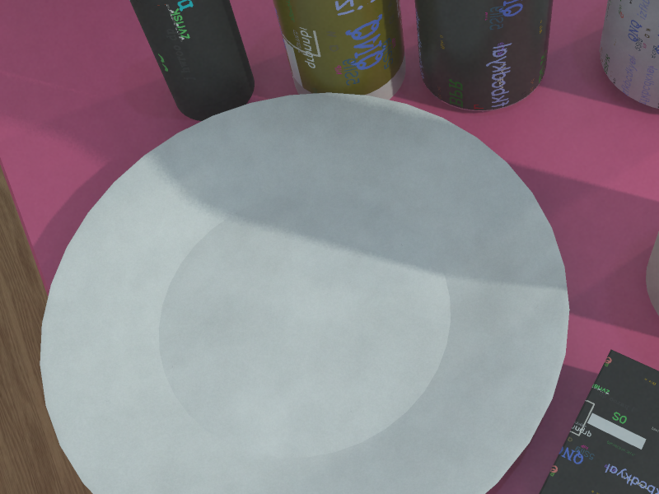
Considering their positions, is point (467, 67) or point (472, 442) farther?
point (467, 67)

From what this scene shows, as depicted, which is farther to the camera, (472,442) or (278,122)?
(278,122)

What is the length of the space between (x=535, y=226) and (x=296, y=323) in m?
0.130

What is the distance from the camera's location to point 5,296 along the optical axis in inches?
55.09

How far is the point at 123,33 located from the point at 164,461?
303 mm

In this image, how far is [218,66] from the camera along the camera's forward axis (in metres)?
0.493

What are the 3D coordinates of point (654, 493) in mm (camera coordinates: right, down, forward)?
(132, 100, 351)

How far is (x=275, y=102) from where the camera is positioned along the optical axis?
0.498 metres

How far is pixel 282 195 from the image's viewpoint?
48.6 cm

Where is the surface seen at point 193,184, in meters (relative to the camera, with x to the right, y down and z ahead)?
(-0.077, -0.035, 0.488)

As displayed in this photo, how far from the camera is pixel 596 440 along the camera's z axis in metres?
0.365

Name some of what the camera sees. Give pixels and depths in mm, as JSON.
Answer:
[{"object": "plate", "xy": [306, 309], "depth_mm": 446}]

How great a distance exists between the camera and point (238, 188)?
1.602 ft

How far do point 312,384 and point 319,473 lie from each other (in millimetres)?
45

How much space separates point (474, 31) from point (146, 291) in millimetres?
219

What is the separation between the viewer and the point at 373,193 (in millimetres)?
476

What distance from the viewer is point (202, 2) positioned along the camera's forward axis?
45.5 cm

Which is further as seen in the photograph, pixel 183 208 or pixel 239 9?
pixel 239 9
